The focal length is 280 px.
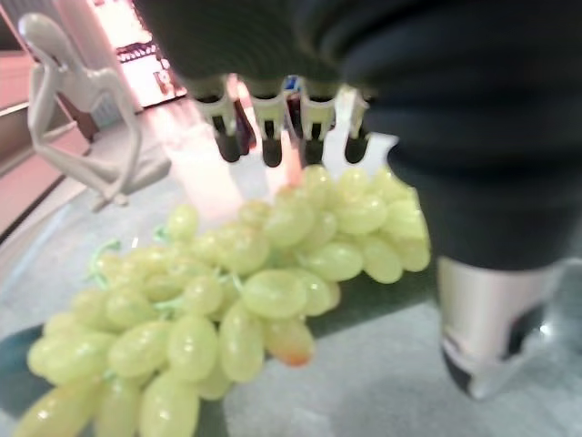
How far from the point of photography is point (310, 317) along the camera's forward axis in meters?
0.16

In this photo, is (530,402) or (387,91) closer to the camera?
(387,91)

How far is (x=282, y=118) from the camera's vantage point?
12.7 cm

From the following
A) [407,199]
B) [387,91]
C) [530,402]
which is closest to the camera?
[387,91]

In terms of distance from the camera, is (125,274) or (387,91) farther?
(125,274)

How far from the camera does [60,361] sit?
0.11m

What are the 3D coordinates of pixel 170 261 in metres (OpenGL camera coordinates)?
(-0.061, -0.014, -0.139)

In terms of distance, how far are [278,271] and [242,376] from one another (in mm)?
41

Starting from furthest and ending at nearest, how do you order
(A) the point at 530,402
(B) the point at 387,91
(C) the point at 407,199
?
(C) the point at 407,199 → (A) the point at 530,402 → (B) the point at 387,91

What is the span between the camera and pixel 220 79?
0.314ft

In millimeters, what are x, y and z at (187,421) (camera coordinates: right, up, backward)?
(-39, -68, -103)

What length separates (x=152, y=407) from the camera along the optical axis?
4.03 inches

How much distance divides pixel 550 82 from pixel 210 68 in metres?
0.08

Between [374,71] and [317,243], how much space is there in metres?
0.09

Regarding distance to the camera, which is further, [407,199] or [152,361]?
[407,199]

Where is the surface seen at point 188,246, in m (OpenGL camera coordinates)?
(-0.056, -0.007, -0.148)

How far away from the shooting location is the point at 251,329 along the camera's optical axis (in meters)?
0.11

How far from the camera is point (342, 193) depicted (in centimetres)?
15.0

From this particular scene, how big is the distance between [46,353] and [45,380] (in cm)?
10.6

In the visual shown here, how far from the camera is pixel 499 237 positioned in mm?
53

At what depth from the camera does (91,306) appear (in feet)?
0.41

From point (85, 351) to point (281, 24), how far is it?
0.437 ft

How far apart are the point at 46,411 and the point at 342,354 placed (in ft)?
0.39
